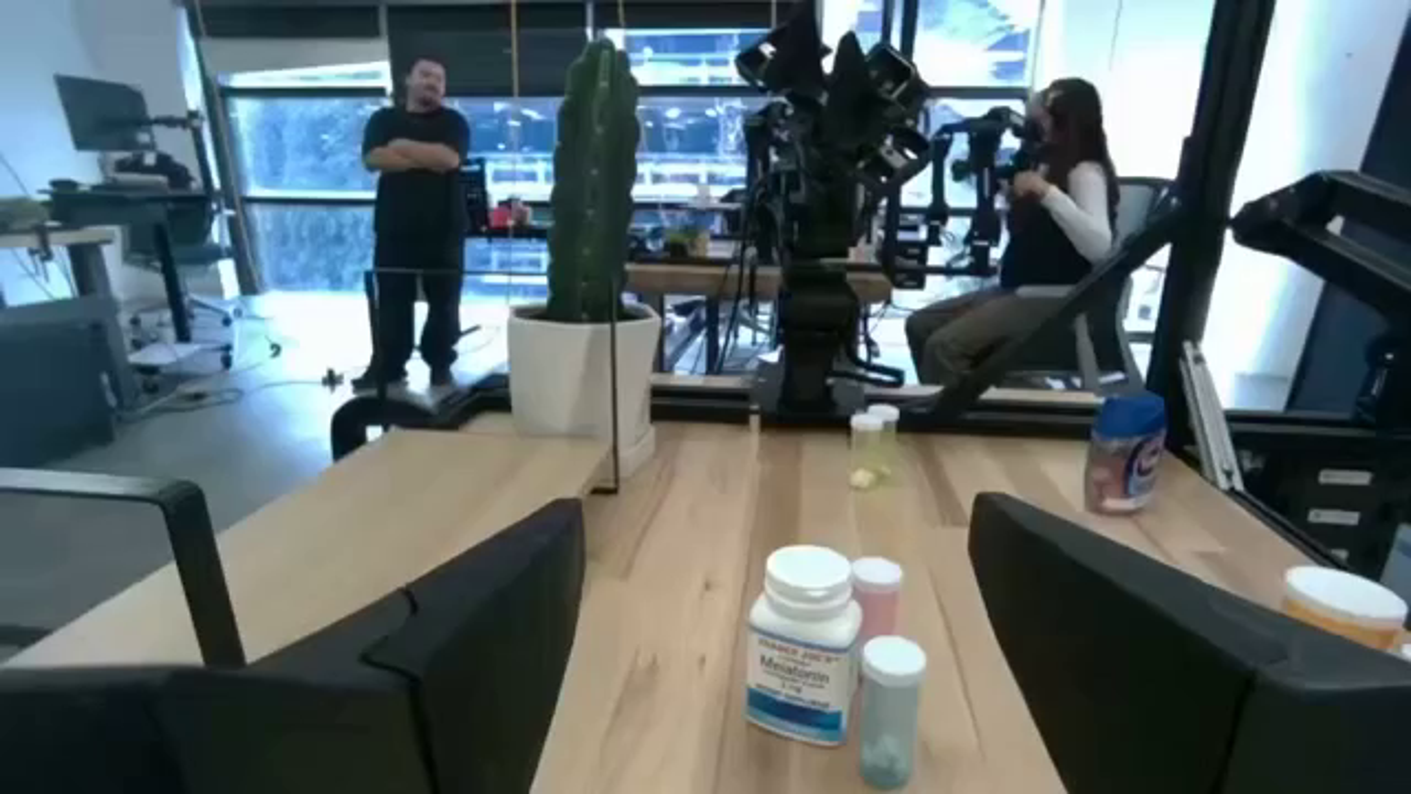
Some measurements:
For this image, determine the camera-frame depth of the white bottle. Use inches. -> I'd estimate 12.3 inches.
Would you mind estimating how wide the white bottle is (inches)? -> Somewhere near 1.9 inches.
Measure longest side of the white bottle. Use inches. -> Looks like 3.5 inches.
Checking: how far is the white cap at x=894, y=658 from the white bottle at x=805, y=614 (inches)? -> Roughly 1.6 inches.
